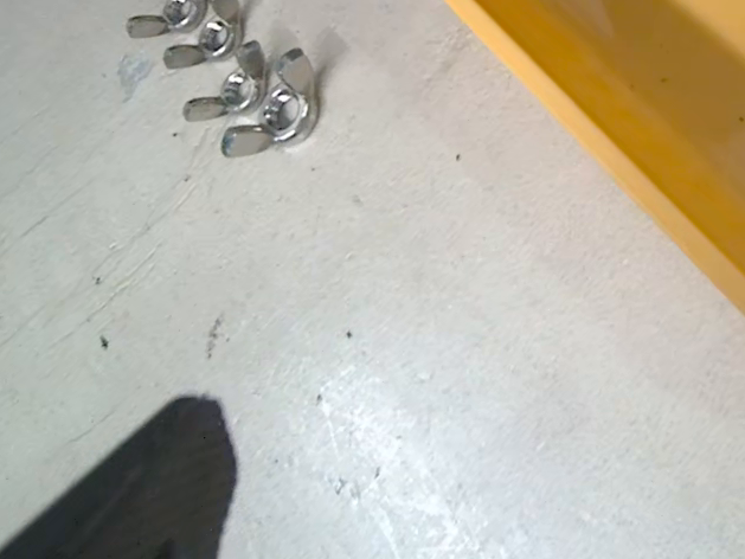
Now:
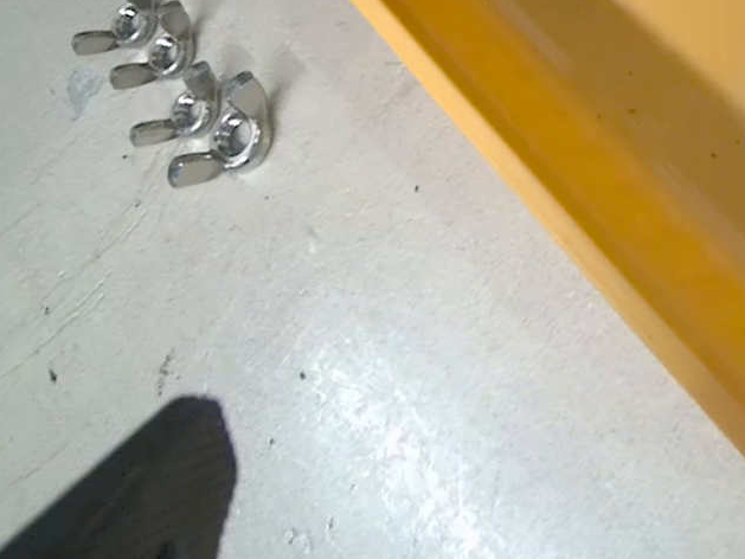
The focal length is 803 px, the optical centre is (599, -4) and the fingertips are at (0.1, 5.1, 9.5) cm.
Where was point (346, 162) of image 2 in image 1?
[390, 134]
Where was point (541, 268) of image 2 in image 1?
[579, 227]
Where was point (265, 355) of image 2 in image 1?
[312, 317]
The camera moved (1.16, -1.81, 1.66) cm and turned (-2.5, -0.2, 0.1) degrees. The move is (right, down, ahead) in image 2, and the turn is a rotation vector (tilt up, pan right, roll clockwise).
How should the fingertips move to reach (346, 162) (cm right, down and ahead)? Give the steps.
Match in image 1: (390, 134)
Lens distortion: small
With the camera's turn undone = (390, 134) rotated by (2.5, 0.2, -0.1) degrees = (395, 98)
Parallax in y = 98 − 162 = -64 px
Pixels from centre = 98 − (-4) = 102 px
Depth = (focal length × move down − pixels from centre × move ahead) / parallax = (803 × (-1.81) − 102 × 1.66) / (-64) = (-1453.43 − 169.32) / (-64) = -1622.75 / (-64) = 25.4 cm
Right of the camera ≈ -8.0 cm
Down from the camera ≈ 4.9 cm
Offset = (right, down, depth) − fingertips = (-8.0, 4.9, 25.4) − (0.1, 5.1, 9.5) = (-8.1, -0.2, 15.9) cm
Between the fingers? no
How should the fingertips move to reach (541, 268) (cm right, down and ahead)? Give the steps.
Match in image 1: (579, 227)
Lens distortion: small
With the camera's turn undone = (579, 227) rotated by (2.5, 0.2, -0.1) degrees = (582, 190)
Parallax in y = 190 − 268 = -78 px
Pixels from centre = 190 − (-4) = 194 px
Depth = (focal length × move down − pixels from centre × move ahead) / parallax = (803 × (-1.81) − 194 × 1.66) / (-78) = (-1453.43 − 322.04) / (-78) = -1775.47 / (-78) = 22.8 cm
Right of the camera ≈ -1.6 cm
Down from the camera ≈ 7.2 cm
Offset = (right, down, depth) − fingertips = (-1.6, 7.2, 22.8) − (0.1, 5.1, 9.5) = (-1.7, 2.1, 13.3) cm
Between the fingers? no
